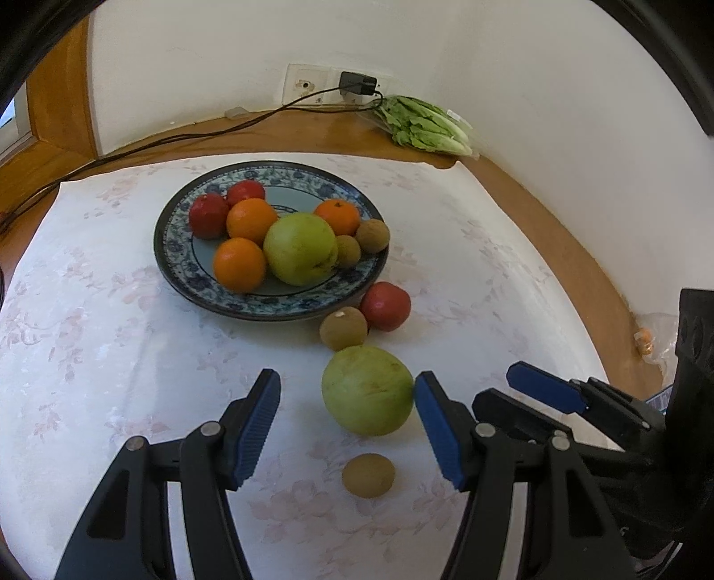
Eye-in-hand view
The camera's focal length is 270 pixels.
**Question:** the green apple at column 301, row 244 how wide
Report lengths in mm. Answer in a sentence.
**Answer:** I'd say 41mm.

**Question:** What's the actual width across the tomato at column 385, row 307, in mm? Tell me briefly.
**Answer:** Roughly 29mm.

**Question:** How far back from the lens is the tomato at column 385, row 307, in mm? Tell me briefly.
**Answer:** Roughly 160mm.

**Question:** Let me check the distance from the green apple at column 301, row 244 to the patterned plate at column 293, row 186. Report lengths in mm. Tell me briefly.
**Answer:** Roughly 121mm in a straight line.

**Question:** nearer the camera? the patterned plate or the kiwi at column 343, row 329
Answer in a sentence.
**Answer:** The nearer one is the kiwi.

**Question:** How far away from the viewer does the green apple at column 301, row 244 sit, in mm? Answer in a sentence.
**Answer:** It's roughly 147mm from the lens.

